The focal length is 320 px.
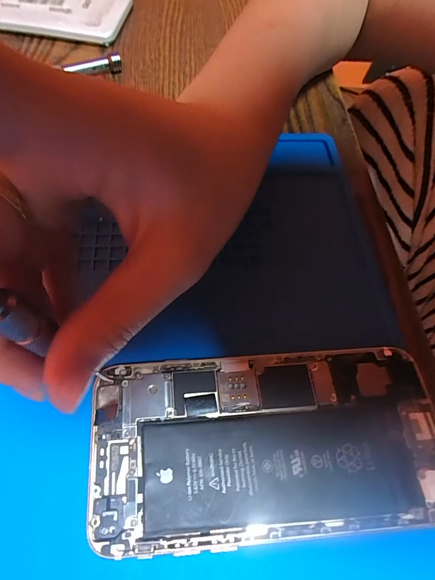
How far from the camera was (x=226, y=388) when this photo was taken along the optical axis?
13.1 cm

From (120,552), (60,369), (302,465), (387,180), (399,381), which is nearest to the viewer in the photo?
(60,369)

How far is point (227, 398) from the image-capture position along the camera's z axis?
129 millimetres

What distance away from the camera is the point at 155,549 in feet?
0.333

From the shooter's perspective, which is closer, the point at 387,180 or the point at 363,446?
the point at 363,446

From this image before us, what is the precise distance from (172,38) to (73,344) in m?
0.284

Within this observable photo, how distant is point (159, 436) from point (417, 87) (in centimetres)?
31.6

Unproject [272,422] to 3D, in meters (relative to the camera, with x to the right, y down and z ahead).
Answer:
(0.021, 0.053, 0.127)

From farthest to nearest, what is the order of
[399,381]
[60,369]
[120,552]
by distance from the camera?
[399,381]
[120,552]
[60,369]

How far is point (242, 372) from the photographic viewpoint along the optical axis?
135 mm

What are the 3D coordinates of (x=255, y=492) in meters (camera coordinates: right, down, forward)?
(0.013, 0.074, 0.114)

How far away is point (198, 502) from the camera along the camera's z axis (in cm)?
11.0

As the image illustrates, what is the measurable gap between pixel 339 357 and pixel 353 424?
0.027 m

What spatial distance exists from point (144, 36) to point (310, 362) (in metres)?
0.280

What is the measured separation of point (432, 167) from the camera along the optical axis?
0.277 m

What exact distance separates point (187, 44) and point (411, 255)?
260 millimetres

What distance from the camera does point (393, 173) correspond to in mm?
287

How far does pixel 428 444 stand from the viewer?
12.9 cm

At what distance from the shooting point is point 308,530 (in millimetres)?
111

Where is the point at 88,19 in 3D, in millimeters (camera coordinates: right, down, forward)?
(-99, -205, 251)

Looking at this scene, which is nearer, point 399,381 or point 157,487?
point 157,487

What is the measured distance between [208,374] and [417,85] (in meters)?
0.285

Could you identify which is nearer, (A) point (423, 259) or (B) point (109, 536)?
(B) point (109, 536)
